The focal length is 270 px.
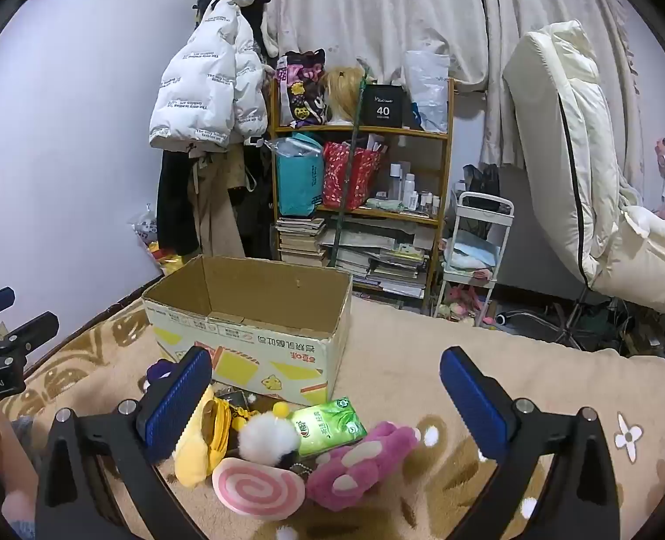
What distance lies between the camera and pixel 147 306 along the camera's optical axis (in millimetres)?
275

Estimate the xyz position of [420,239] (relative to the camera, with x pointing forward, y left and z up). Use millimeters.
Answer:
(1060, -358, 125)

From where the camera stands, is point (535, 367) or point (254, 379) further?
point (535, 367)

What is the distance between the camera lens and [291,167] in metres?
0.948

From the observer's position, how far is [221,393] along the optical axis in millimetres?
289

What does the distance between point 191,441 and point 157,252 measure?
1.086 metres

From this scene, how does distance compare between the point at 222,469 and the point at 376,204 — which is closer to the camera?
the point at 222,469

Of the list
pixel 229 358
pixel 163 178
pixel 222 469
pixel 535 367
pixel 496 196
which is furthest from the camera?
pixel 163 178

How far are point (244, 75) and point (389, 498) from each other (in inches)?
45.44

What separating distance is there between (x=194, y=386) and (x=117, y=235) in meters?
1.274

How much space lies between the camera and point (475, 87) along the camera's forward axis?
0.794m

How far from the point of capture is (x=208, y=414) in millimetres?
217

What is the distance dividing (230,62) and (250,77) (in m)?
0.104

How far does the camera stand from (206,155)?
92.6 centimetres

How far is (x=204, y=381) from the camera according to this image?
0.091m

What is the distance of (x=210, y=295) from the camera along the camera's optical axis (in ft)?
1.389

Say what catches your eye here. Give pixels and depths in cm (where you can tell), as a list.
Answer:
- beige patterned blanket (415, 352): 38.0 cm
- pink plush (359, 466): 18.7 cm
- open cardboard box (249, 326)

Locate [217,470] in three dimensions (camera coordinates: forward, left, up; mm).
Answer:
(166, 96, -170)
